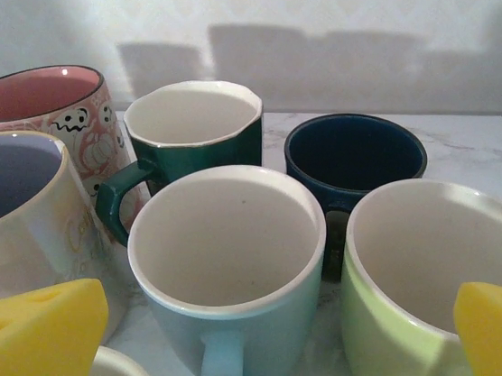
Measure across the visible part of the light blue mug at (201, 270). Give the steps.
Physical size ≈ 7.1 cm
Endpoints: (132, 270), (320, 270)
Apparent size = 320 - 132 = 188 px
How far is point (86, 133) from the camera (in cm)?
22.7
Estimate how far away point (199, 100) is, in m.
0.243
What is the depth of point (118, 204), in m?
0.179
